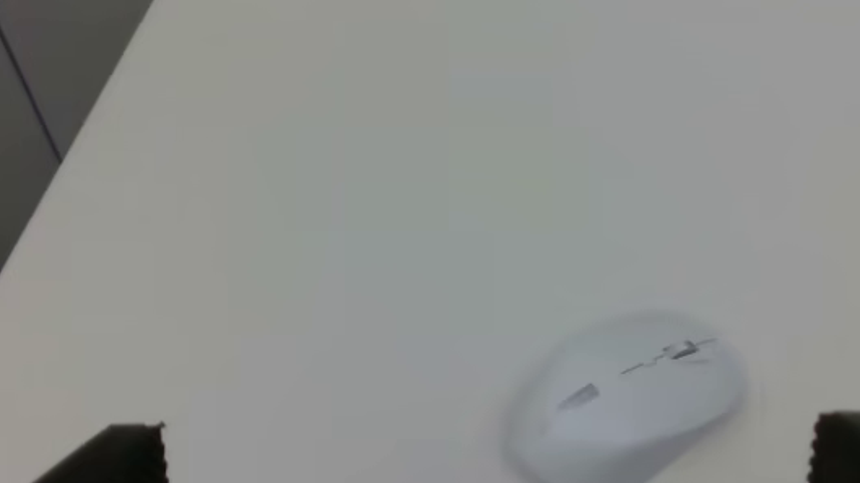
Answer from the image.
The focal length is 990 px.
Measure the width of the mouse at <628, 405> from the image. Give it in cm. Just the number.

6.5

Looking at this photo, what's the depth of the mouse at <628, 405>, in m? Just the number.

0.400

